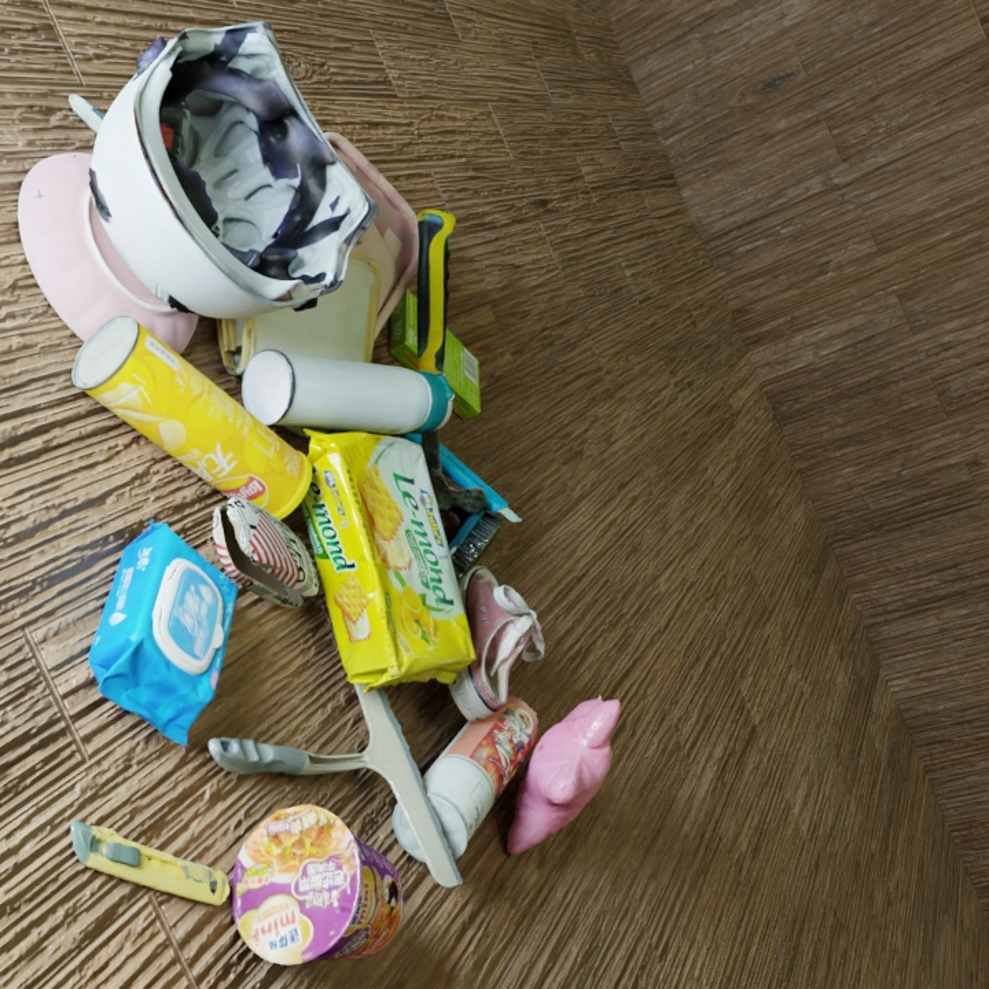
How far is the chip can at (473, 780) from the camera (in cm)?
119.8
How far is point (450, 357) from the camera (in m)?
1.472
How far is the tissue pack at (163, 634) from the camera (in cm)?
92.8
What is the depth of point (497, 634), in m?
1.246
